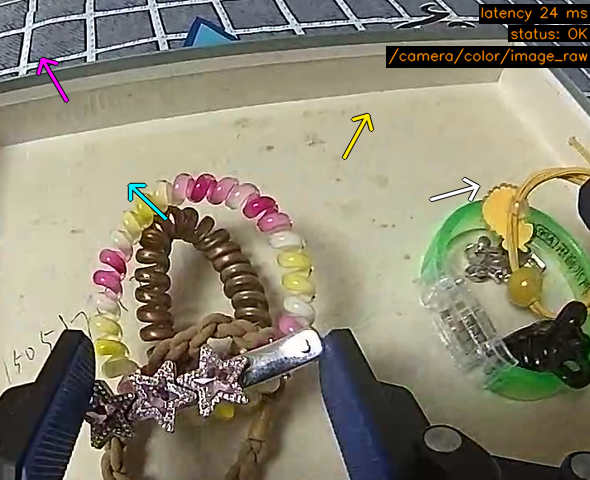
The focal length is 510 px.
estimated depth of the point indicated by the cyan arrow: 7.5in
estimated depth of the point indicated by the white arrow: 8.4in
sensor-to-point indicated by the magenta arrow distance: 9.5in
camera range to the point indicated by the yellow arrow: 9.1in
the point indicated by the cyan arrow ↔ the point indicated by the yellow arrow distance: 4.4in
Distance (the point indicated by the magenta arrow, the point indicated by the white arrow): 9.1in
